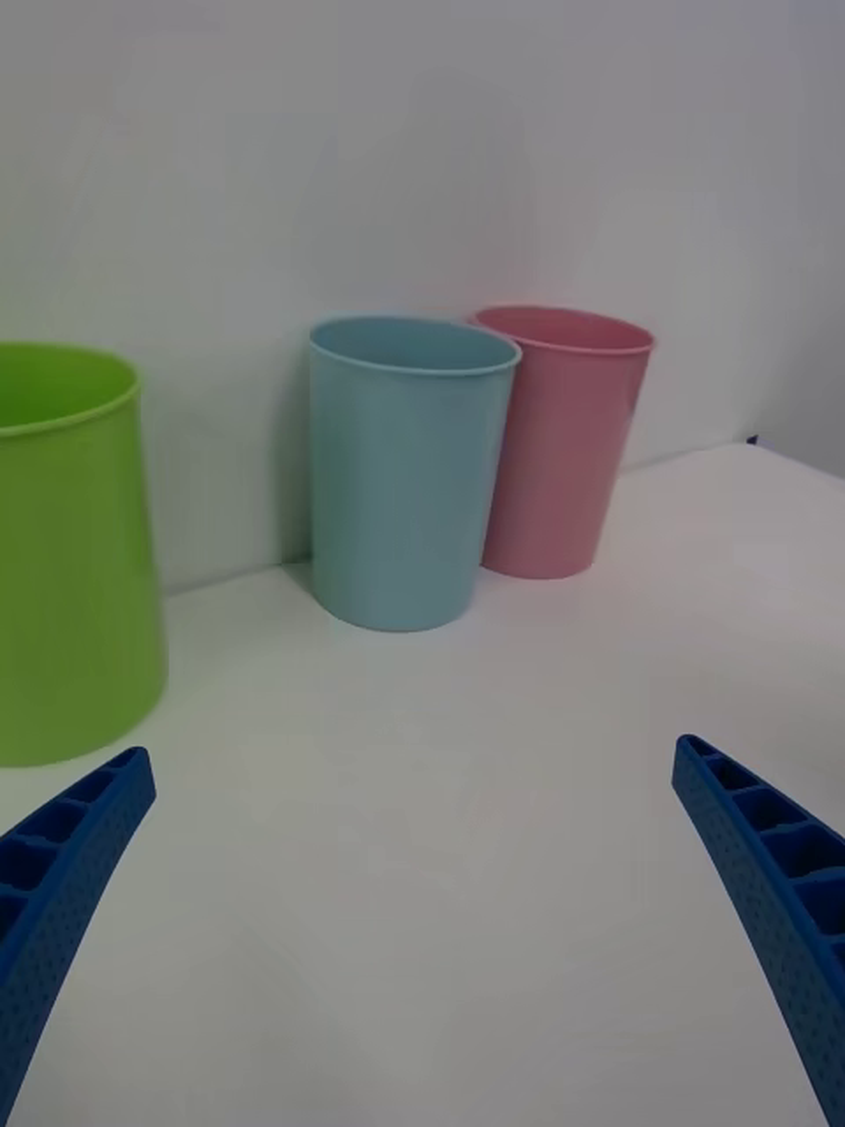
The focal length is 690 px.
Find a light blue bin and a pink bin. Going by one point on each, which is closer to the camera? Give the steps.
Light blue bin: pixel (407, 476), depth: about 51.2 cm
Pink bin: pixel (560, 442), depth: about 60.1 cm
Compare the depths: 51.2 < 60.1
Closer to the camera: light blue bin
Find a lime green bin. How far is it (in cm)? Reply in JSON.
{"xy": [64, 548], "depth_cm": 37.8}
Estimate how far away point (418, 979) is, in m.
0.34
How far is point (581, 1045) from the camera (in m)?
0.32
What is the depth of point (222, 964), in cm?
34.2
